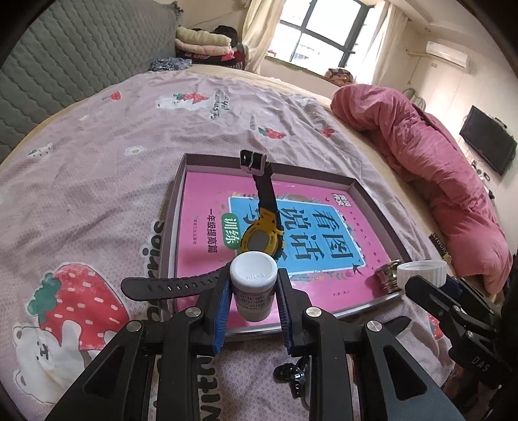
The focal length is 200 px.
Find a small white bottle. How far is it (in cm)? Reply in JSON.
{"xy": [253, 285], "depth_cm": 9.9}
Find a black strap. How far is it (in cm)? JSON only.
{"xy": [262, 233], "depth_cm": 18.3}
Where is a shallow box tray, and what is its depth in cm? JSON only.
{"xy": [175, 207], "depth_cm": 19.6}
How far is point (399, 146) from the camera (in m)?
0.60
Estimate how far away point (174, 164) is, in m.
0.27
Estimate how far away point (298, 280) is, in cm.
19.3
